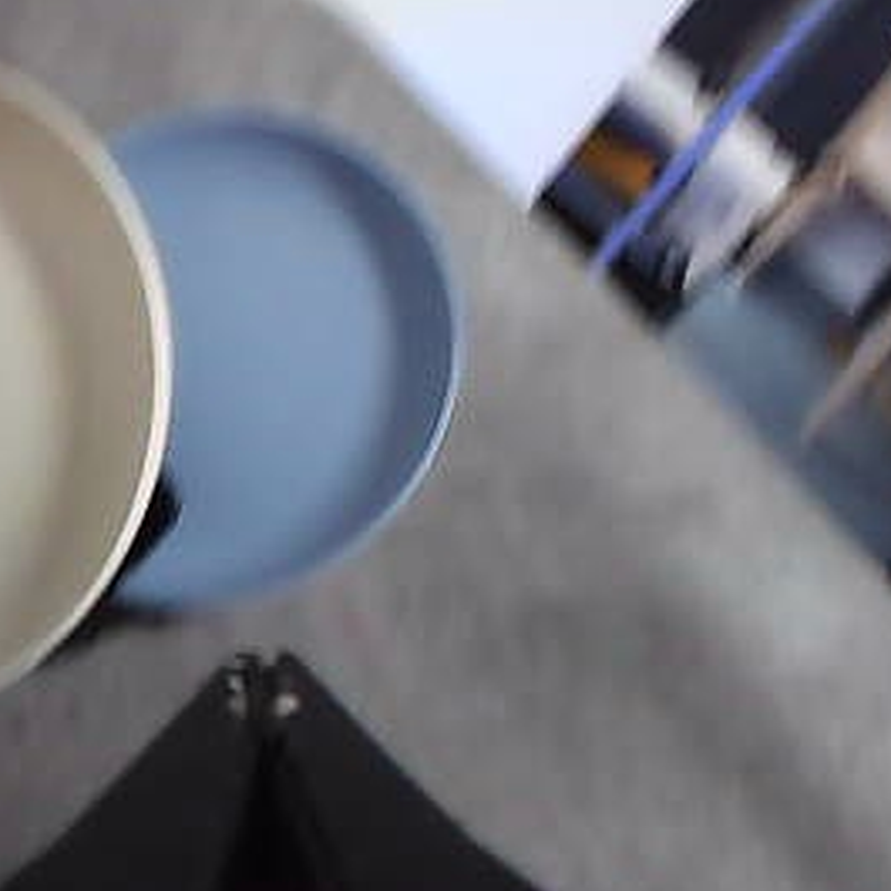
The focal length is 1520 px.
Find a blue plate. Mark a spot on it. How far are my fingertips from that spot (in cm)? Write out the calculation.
Where the fingertips would meet: pixel (258, 708), depth ~ 13.3 cm
Blue plate: pixel (314, 311), depth ~ 58.3 cm
Forward = object depth - fingertip depth = 58.3 - 13.3 = 45.0 cm
Right of the fingertips ~ 2.1 cm
Down from the fingertips ~ -6.1 cm
Distance = sqrt(forward**2 + right**2 + down**2) = sqrt(45.0**2 + 2.1**2 + (-6.1)**2) = 45.5 cm
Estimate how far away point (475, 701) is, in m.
0.67
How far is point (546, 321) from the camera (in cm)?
98.0
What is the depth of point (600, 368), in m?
0.97
